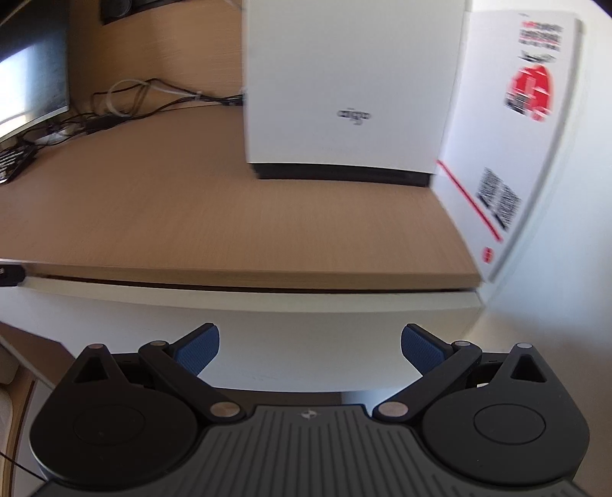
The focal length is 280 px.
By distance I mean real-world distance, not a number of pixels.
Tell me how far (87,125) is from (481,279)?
854 millimetres

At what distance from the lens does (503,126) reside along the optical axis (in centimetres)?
16.4

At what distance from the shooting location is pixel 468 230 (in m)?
0.23

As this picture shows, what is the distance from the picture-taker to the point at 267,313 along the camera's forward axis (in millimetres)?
192

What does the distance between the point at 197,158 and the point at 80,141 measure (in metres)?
0.44

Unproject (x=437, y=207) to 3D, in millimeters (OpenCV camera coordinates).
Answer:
(129, -54, 266)

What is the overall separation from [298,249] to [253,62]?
0.592ft

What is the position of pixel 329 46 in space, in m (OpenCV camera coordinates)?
(0.018, -0.196, 0.208)

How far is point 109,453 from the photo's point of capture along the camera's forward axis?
3.5cm

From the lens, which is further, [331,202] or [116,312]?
[331,202]

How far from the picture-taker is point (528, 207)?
0.15 meters

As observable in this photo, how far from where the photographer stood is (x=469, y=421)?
0.156 feet

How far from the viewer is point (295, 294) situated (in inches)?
7.96

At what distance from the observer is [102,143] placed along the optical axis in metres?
0.42

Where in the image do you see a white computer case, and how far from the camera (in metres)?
(344,96), 0.244 metres

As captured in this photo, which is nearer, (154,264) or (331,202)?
(154,264)

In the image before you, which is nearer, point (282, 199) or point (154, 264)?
point (154, 264)

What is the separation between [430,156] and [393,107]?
69 mm
